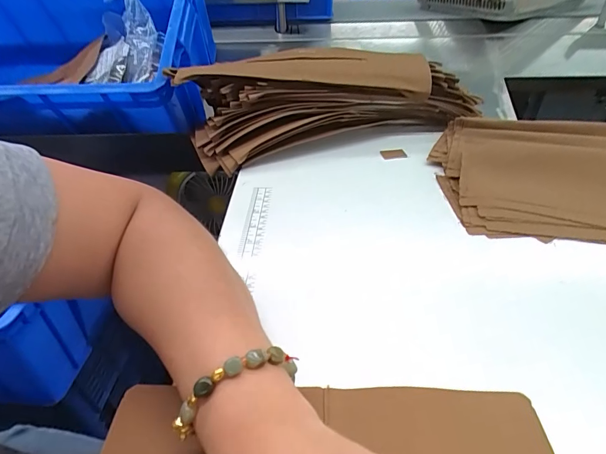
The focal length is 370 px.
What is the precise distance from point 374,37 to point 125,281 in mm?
751

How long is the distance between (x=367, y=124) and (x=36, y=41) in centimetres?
75.9

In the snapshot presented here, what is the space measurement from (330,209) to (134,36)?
422mm

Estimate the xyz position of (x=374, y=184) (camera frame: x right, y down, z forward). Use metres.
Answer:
(0.093, -0.056, 0.489)

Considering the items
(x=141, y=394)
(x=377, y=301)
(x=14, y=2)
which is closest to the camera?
(x=141, y=394)

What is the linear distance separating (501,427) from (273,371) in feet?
0.483

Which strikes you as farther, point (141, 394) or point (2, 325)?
point (2, 325)

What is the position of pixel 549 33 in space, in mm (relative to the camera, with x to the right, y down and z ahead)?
(575, -452, 871)

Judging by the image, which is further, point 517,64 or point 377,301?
point 517,64

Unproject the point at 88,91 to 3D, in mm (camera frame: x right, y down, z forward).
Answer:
(-302, -190, 525)

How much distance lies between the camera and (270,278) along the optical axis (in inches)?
22.42

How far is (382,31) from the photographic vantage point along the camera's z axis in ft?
2.643

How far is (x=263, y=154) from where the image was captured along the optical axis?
48.6 centimetres

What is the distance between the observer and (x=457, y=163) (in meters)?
0.449

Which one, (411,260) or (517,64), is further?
(517,64)

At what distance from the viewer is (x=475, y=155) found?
0.440m

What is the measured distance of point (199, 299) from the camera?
239mm

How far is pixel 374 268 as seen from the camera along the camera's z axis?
0.540m

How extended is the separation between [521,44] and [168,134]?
2.643 feet

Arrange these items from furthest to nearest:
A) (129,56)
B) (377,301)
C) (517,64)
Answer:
(517,64) → (129,56) → (377,301)

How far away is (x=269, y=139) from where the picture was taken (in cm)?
48.6

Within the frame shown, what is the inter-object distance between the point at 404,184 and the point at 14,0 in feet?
2.751

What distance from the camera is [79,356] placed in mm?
634
